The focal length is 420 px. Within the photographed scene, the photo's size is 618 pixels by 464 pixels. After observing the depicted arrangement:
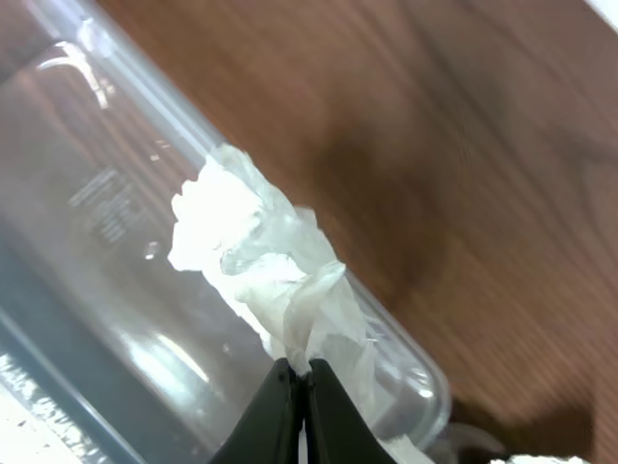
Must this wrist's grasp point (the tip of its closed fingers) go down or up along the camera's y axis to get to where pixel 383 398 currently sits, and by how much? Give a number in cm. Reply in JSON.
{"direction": "down", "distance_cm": 7.4}

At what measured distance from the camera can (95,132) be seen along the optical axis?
26.9cm

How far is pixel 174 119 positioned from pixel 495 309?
0.254 metres

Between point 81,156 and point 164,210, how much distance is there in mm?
64

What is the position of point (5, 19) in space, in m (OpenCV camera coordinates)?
(-0.202, -0.141, 0.270)

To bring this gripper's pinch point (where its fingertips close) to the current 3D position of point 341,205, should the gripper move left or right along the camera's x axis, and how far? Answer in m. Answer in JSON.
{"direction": "right", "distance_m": 0.026}

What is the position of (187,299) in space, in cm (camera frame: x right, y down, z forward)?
(-7.8, 4.3, 26.5)

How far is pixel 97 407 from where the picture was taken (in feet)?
0.821

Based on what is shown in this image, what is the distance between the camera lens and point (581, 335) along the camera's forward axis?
0.971 feet

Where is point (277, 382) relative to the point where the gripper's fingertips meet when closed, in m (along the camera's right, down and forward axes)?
(-0.003, -0.005, -0.014)

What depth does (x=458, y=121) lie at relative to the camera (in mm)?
303

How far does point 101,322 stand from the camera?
25.6cm

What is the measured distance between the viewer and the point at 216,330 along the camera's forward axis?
0.265 m

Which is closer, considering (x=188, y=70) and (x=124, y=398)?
(x=124, y=398)

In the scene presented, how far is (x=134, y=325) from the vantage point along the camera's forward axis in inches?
10.18

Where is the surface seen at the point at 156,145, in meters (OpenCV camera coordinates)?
(-0.101, -0.057, 0.273)

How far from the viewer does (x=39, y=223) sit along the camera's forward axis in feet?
0.847

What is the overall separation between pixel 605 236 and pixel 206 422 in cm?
30.5

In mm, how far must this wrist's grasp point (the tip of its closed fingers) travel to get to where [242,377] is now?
182

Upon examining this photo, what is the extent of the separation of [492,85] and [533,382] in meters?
0.212

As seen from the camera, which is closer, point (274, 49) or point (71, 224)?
point (71, 224)

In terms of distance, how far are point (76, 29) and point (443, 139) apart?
26.4 cm

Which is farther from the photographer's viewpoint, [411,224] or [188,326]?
[411,224]

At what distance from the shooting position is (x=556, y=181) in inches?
12.06

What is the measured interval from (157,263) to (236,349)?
0.244 ft
